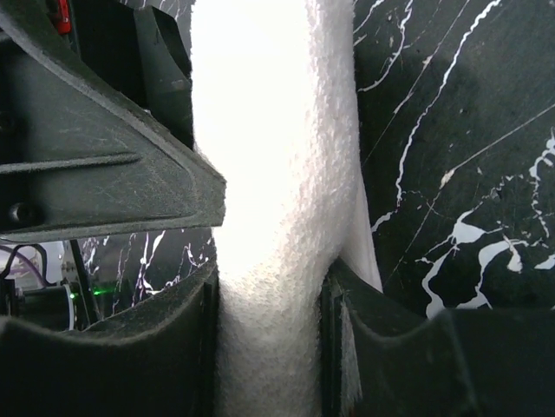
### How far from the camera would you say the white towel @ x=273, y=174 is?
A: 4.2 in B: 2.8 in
A

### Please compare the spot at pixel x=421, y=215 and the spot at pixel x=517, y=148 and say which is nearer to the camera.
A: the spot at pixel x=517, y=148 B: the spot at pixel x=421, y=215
A

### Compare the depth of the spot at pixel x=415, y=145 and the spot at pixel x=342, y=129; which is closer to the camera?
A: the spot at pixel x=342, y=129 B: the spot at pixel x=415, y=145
A

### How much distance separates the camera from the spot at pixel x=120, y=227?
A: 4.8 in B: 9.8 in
A

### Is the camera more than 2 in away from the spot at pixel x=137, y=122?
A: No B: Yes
B

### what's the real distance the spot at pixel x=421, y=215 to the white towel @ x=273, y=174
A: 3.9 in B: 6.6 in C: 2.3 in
C

